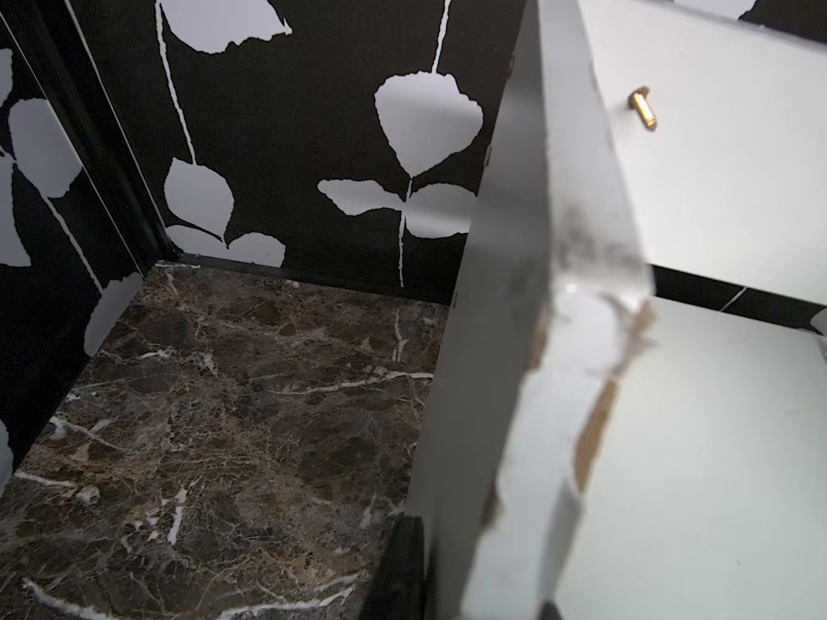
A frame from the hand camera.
how much to move the arm left or right and up or down so it lines up with the brass screw at [637, 100]
Answer: right 57 mm, then up 84 mm
What is the remaining forward travel for the fingers to reach the brass screw at [637, 100]?
Answer: 82 mm
